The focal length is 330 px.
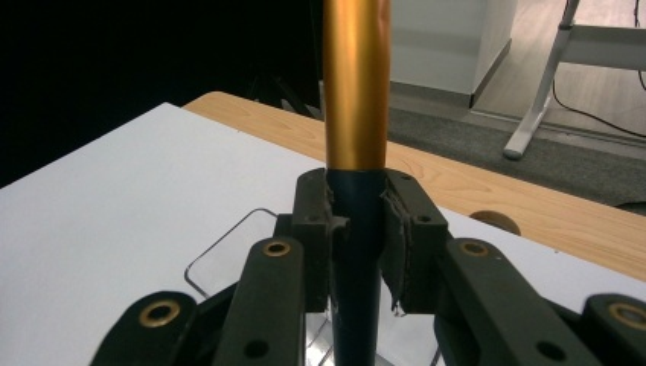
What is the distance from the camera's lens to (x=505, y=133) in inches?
56.76

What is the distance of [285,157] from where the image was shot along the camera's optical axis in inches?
16.47

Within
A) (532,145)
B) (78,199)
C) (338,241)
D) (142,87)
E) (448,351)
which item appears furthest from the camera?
(532,145)

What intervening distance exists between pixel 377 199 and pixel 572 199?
34.4 cm

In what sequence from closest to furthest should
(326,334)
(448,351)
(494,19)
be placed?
1. (448,351)
2. (326,334)
3. (494,19)

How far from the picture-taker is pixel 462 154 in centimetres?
137.5

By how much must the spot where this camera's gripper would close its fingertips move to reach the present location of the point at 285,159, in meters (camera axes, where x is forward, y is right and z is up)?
(0.302, -0.055, 0.036)

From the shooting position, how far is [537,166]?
1.271 meters

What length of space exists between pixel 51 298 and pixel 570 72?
7.458 ft

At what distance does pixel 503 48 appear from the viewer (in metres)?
1.885

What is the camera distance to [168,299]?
0.201ft

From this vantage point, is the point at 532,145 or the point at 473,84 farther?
the point at 473,84

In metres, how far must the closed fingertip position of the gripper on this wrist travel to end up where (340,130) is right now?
0.032

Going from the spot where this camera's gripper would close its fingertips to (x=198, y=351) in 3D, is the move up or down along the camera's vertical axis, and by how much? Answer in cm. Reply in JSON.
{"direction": "down", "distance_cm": 2.4}

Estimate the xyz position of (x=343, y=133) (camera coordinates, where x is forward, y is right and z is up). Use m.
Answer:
(0.088, 0.006, 0.013)

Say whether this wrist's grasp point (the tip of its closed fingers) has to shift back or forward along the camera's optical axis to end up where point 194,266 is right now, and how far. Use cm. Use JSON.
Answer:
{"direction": "forward", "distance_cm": 7.0}

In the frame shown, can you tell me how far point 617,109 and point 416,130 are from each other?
0.902m

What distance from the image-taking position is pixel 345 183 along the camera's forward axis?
92 mm

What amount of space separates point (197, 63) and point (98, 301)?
3.347 ft

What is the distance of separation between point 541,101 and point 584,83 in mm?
504

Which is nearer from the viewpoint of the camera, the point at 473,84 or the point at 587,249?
the point at 587,249

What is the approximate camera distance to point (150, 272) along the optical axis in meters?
0.310

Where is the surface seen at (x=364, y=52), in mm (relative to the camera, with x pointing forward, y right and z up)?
(81, 10, 32)

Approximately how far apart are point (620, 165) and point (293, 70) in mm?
1354

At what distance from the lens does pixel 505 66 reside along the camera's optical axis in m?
1.879

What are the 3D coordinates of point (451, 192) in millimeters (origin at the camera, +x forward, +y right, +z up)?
(366, 143, -11)

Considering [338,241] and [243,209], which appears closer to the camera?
[338,241]
